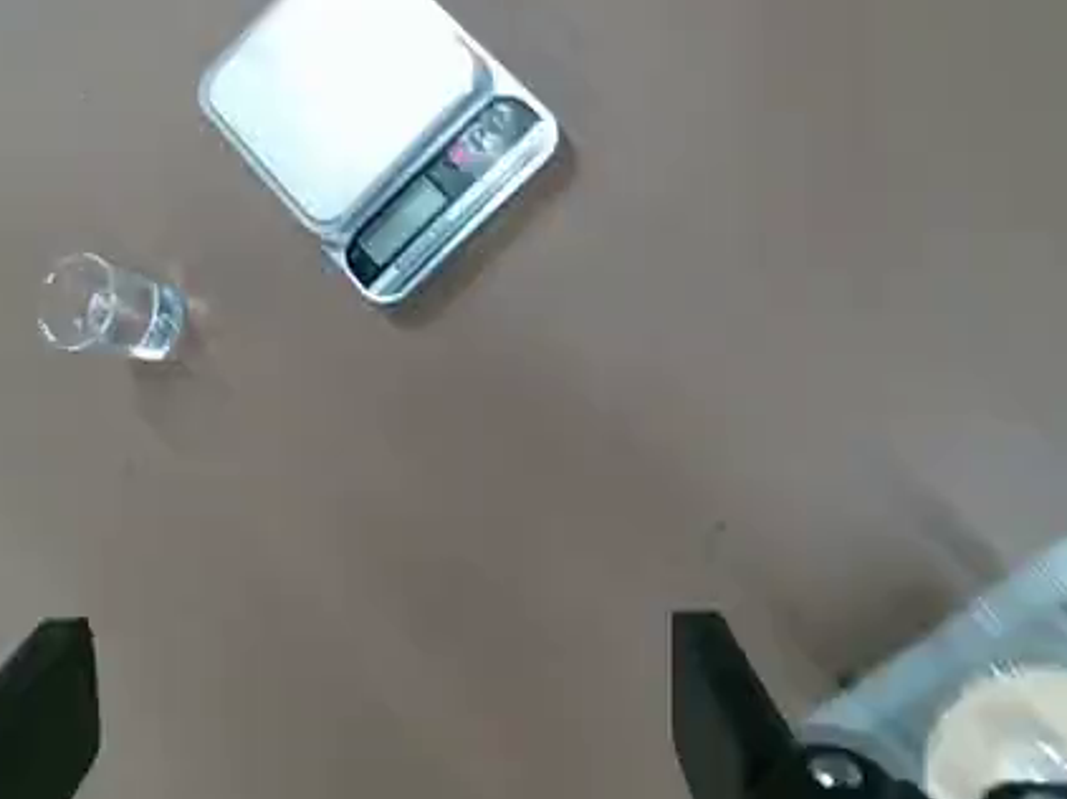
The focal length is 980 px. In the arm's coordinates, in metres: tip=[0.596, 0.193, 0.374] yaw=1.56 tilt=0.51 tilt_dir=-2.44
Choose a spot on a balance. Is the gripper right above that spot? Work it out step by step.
Balance: pixel (365, 115)
Going straight down, the gripper lands at: (688, 563)
Error right in the picture ≈ -0.162 m
Error up in the picture ≈ 0.254 m
Picture right, in the arm's axes = (cos(yaw), sin(yaw)) = (cos(1.56), sin(1.56)) = (0.011, 1.000)
Picture up, in the arm's axes = (-sin(yaw), cos(yaw)) = (-1.000, 0.011)
Move = error right × picture right + error up × picture up = -0.162 × (0.011, 1.000) + 0.254 × (-1.000, 0.011) = (-0.256, -0.159) m
Target = tip + move = (0.596, 0.193) + (-0.256, -0.159) = (0.340, 0.034) m
Length of the move = √((-0.256)² + (-0.159)²) = 0.301 m
Lined up (within 0.02 m)? 0.301 ≥ 0.02, so no
